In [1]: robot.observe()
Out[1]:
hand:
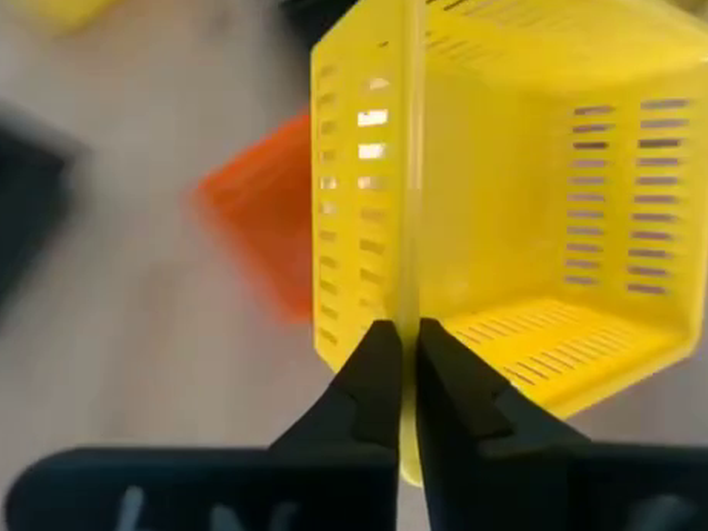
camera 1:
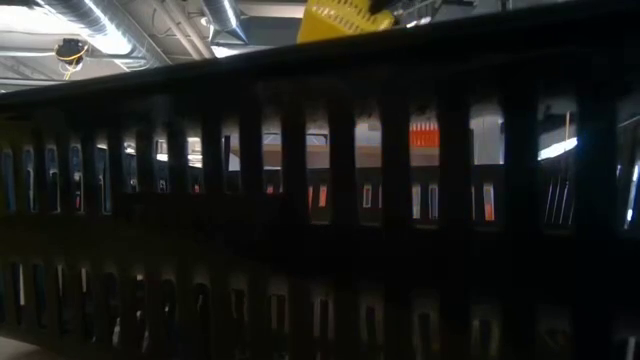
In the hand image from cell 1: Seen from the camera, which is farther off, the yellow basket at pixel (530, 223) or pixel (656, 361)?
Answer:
the yellow basket at pixel (530, 223)
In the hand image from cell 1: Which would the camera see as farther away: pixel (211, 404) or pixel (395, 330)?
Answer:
pixel (211, 404)
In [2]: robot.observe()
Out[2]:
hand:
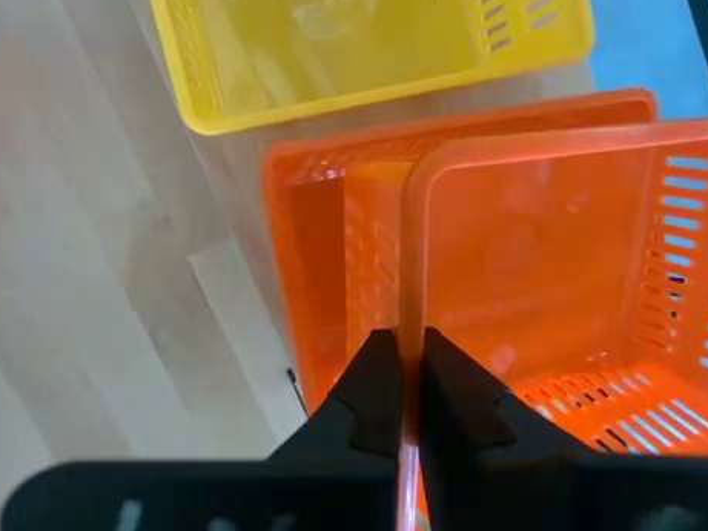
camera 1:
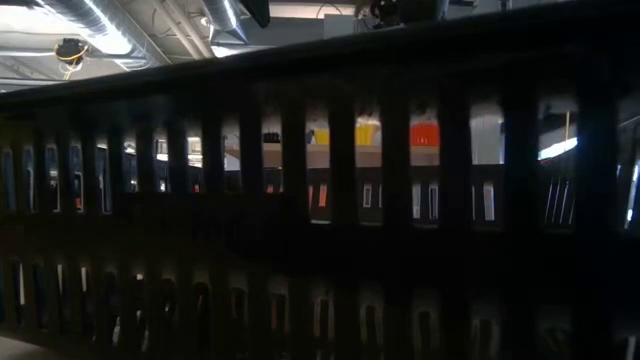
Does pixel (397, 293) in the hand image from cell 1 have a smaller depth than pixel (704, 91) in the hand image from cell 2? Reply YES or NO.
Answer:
YES
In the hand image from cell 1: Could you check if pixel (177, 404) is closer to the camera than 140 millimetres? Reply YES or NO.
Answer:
NO
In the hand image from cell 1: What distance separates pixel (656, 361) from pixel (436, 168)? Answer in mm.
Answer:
113 millimetres
